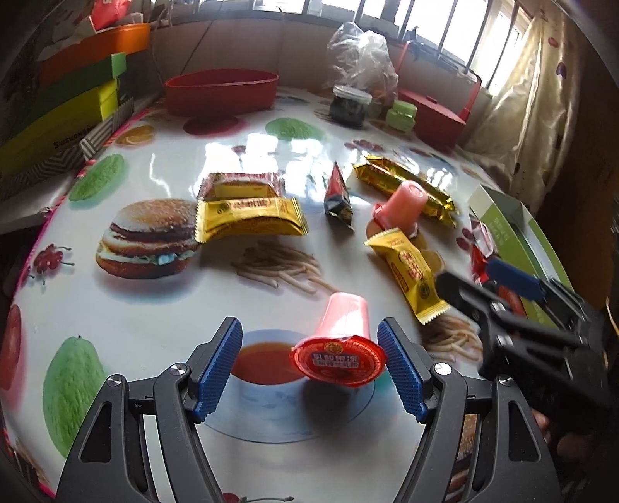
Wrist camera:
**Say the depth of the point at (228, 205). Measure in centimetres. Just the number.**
16.5

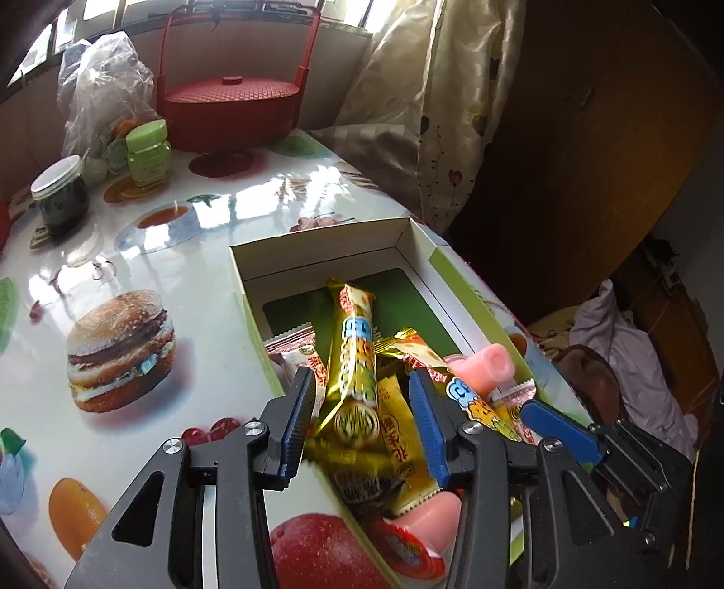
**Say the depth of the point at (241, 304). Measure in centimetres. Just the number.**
15.6

